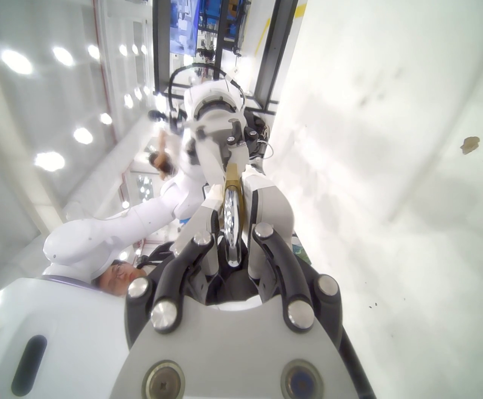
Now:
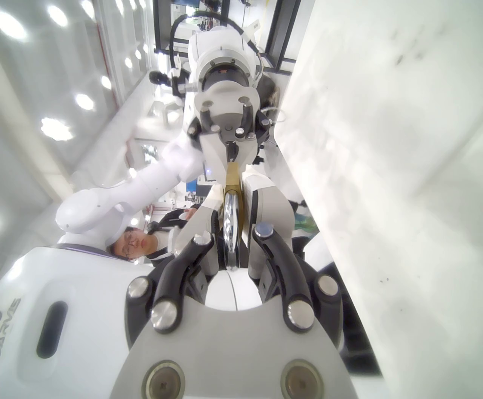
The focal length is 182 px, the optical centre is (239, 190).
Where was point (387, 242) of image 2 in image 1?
[371, 265]
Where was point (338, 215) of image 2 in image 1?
[325, 241]
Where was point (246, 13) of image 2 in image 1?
[238, 62]
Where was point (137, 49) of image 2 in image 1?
[138, 90]
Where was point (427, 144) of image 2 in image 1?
[394, 170]
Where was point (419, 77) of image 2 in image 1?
[381, 113]
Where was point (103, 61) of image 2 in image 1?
[105, 100]
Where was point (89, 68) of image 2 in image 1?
[91, 106]
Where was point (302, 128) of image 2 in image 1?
[288, 160]
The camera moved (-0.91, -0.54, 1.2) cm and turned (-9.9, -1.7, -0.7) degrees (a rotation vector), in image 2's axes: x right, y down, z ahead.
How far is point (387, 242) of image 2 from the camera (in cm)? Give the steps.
Match in image 1: (371, 265)
Lens distortion: too large to triangulate
Estimated depth ≈ 19.8 cm
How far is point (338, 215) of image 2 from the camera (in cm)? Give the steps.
Match in image 1: (325, 241)
Lens distortion: small
With the camera's turn undone = (325, 241) rotated by (9.9, 1.7, 0.7) degrees = (328, 210)
Shift in x = 328 - 338 = -10 px
Pixels from centre = 328 - 239 = 89 px
Depth = (focal length · move right - pixels from centre · move ahead) / shift = (182 · (-0.91) - 89 · 1.2) / (-10) = (-165.62 - 106.8) / (-10) = -272.42 / (-10) = 27.2 cm
